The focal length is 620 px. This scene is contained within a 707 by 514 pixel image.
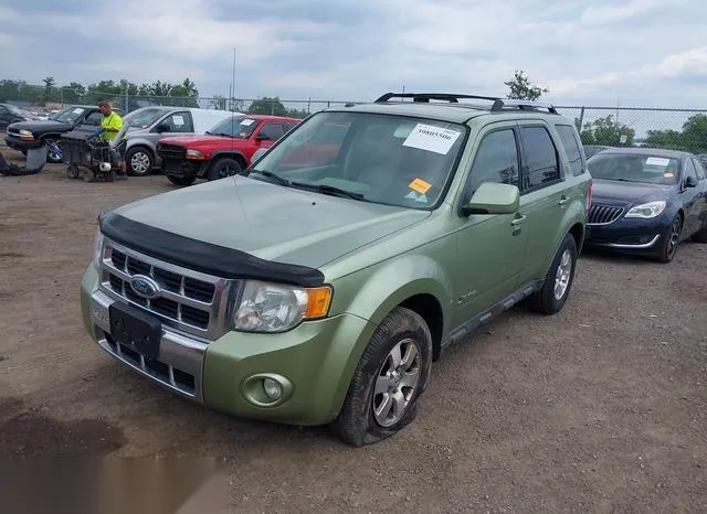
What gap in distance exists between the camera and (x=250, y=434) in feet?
11.1

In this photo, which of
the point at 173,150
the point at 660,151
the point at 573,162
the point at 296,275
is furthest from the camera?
the point at 173,150

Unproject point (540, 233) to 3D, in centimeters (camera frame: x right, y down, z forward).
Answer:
(149, -19, 493)

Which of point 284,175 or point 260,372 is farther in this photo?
point 284,175

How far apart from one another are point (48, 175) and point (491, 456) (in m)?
13.7

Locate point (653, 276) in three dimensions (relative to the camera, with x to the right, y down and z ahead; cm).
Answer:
(370, 24, 765)

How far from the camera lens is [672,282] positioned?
7.38 m

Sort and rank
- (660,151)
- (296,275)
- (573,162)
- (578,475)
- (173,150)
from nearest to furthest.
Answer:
1. (296,275)
2. (578,475)
3. (573,162)
4. (660,151)
5. (173,150)

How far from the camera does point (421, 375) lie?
3.59 metres

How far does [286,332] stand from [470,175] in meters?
1.76

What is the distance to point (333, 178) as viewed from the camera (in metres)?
4.09

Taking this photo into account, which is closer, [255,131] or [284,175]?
[284,175]

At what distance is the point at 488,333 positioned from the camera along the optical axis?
5.23 m

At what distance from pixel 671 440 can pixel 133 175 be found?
13.6 meters

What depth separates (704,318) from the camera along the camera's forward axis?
237 inches

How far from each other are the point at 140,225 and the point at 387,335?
1.40 meters

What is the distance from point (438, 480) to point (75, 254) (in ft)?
17.4

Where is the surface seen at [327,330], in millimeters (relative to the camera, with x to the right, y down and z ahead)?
(-119, 337, 2848)

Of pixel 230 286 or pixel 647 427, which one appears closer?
pixel 230 286

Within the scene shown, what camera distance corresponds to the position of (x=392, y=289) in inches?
123

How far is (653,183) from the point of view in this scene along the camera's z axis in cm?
886

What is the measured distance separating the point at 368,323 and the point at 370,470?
0.77 metres

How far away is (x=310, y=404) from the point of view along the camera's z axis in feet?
9.52
